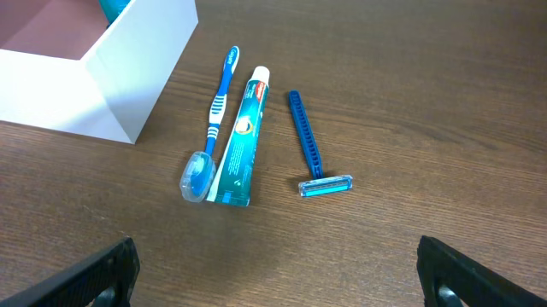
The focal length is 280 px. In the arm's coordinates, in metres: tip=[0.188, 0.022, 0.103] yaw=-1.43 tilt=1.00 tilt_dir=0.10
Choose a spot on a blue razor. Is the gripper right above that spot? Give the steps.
Blue razor: at (321, 186)
Where the gripper would land: (261, 291)
Offset right in the image: about 0.045 m
Offset up in the image: about 0.074 m
Image right, in the arm's axes = (cos(yaw), sin(yaw)) = (cos(-1.43), sin(-1.43)) = (0.140, -0.990)
Image up, in the arm's axes = (-sin(yaw), cos(yaw)) = (0.990, 0.140)
Move = offset right * image right + offset up * image up = 0.045 * (0.140, -0.990) + 0.074 * (0.990, 0.140) = (0.080, -0.034) m
Goal = tip + move = (0.188, 0.022) + (0.080, -0.034) = (0.268, -0.012) m
Length of the move = sqrt(0.080^2 + (-0.034)^2) = 0.087 m
Lined up (within 0.02 m)? 0.087 >= 0.02, so no
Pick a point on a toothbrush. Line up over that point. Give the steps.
Toothbrush: at (200, 170)
Where the gripper would land: (261, 291)
Offset right in the image: about -0.050 m
Offset up in the image: about 0.083 m
Image right, in the arm's axes = (cos(yaw), sin(yaw)) = (cos(-1.43), sin(-1.43)) = (0.140, -0.990)
Image up, in the arm's axes = (-sin(yaw), cos(yaw)) = (0.990, 0.140)
Move = offset right * image right + offset up * image up = -0.050 * (0.140, -0.990) + 0.083 * (0.990, 0.140) = (0.075, 0.061) m
Goal = tip + move = (0.188, 0.022) + (0.075, 0.061) = (0.263, 0.083) m
Length of the move = sqrt(0.075^2 + 0.061^2) = 0.097 m
Lined up already (within 0.02 m)? 0.097 >= 0.02, so no
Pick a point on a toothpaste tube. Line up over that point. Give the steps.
Toothpaste tube: at (231, 188)
Where the gripper would land: (261, 291)
Offset right in the image: about -0.026 m
Offset up in the image: about 0.073 m
Image right, in the arm's axes = (cos(yaw), sin(yaw)) = (cos(-1.43), sin(-1.43)) = (0.140, -0.990)
Image up, in the arm's axes = (-sin(yaw), cos(yaw)) = (0.990, 0.140)
Move = offset right * image right + offset up * image up = -0.026 * (0.140, -0.990) + 0.073 * (0.990, 0.140) = (0.069, 0.036) m
Goal = tip + move = (0.188, 0.022) + (0.069, 0.036) = (0.257, 0.058) m
Length of the move = sqrt(0.069^2 + 0.036^2) = 0.078 m
Lined up already (within 0.02 m)? 0.078 >= 0.02, so no
